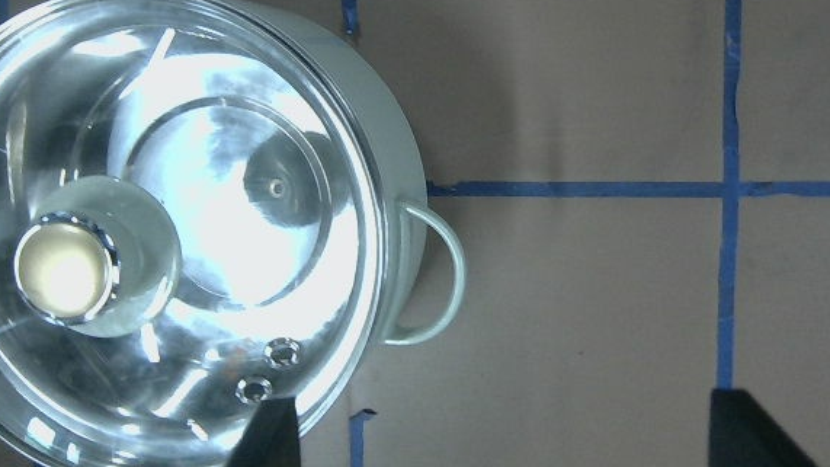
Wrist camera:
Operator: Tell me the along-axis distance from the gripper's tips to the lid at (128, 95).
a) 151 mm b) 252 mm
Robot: b)
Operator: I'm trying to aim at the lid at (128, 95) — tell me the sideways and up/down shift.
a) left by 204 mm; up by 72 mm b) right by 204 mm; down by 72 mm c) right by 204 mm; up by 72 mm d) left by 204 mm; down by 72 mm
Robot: a)
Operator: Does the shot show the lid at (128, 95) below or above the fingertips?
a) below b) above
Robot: b)
